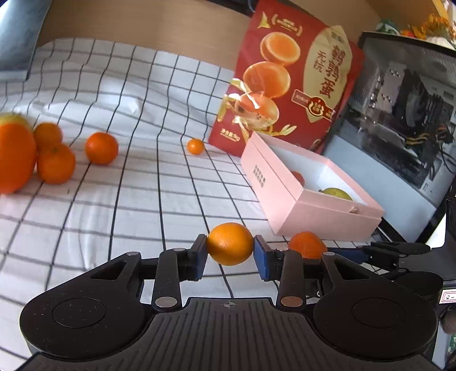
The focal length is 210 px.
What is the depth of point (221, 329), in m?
0.049
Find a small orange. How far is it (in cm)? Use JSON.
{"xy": [56, 163], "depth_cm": 16.5}
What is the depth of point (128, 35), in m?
0.315
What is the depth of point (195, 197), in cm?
25.9
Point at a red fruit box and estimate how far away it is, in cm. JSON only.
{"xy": [293, 207], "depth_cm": 23.0}
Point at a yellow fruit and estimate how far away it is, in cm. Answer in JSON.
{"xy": [230, 241], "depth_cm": 13.6}
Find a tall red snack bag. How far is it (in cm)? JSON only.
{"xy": [298, 67], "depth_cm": 34.8}
